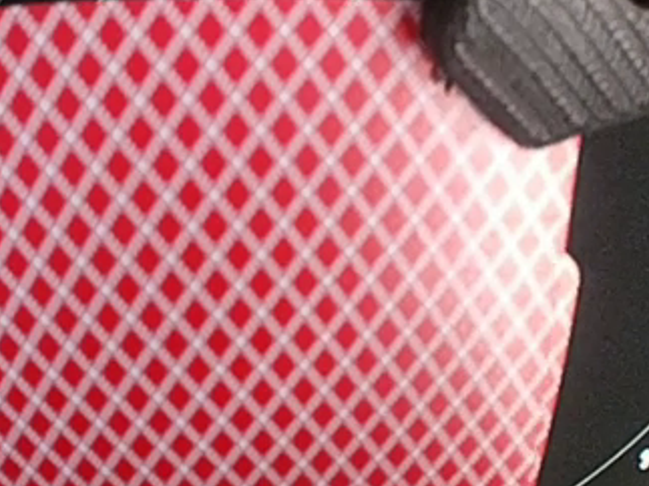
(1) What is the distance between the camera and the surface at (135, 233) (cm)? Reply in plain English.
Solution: Close to 5.5 centimeters.
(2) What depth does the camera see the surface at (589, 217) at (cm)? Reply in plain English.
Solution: Depth: 18.8 centimeters.
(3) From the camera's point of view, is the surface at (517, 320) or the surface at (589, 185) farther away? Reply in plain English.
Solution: The surface at (589, 185).
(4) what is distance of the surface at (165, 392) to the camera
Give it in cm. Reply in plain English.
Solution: I'd say 6.0 centimeters.
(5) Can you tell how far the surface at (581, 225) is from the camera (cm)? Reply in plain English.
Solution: Approximately 18.8 centimeters.
